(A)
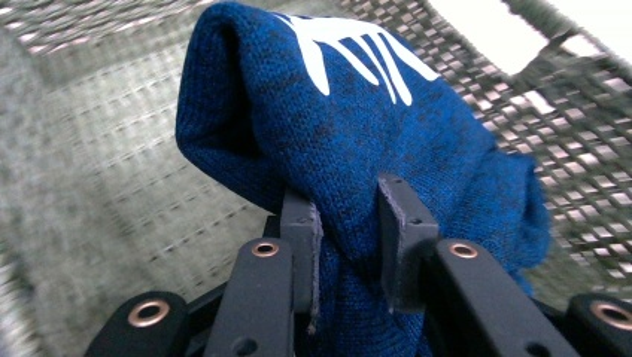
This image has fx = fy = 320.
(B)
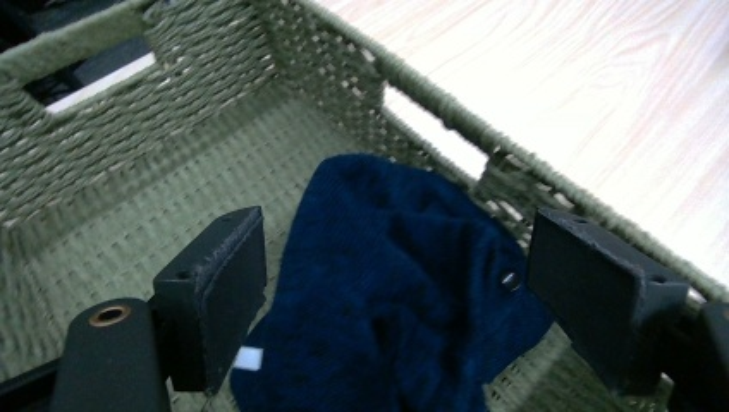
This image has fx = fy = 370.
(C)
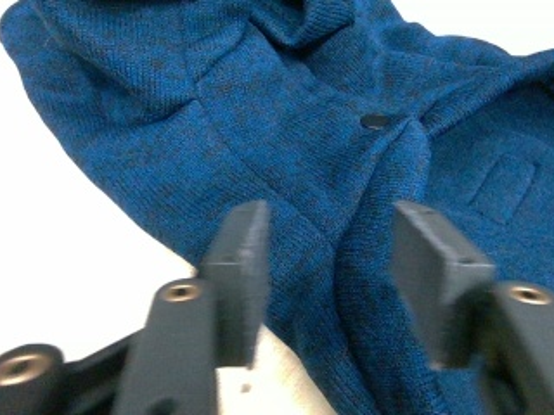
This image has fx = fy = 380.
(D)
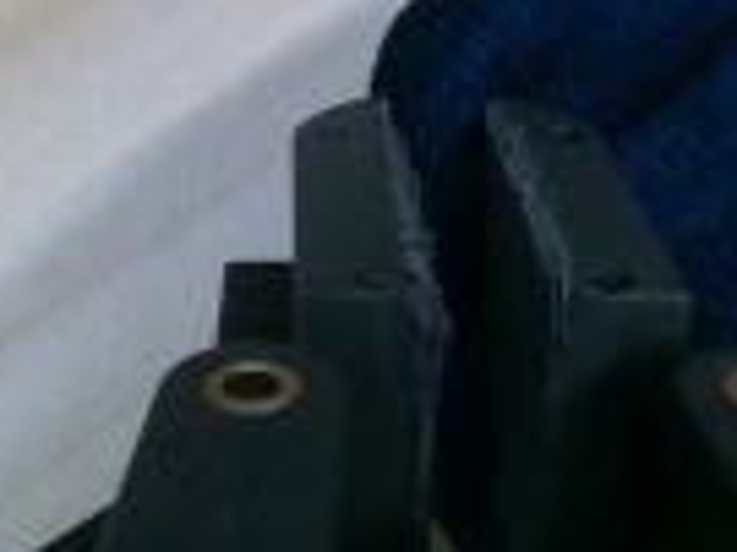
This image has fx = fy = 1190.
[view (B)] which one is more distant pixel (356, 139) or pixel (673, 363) Pixel (356, 139).
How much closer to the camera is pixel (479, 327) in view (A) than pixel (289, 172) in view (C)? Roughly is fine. 5 in.
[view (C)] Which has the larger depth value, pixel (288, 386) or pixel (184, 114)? Pixel (184, 114).
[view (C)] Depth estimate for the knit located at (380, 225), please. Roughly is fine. 5 in.
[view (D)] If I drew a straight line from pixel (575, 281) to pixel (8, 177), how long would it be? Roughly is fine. 4 in.
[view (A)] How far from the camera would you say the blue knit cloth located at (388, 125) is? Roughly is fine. 5 in.
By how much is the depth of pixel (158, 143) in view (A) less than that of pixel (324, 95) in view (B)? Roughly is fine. 3 in.
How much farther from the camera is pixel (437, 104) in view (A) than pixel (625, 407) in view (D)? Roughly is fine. 3 in.
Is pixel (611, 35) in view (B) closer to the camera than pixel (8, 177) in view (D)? No.
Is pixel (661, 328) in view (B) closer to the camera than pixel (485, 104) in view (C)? Yes.
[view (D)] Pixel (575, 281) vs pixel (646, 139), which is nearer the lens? Pixel (575, 281).
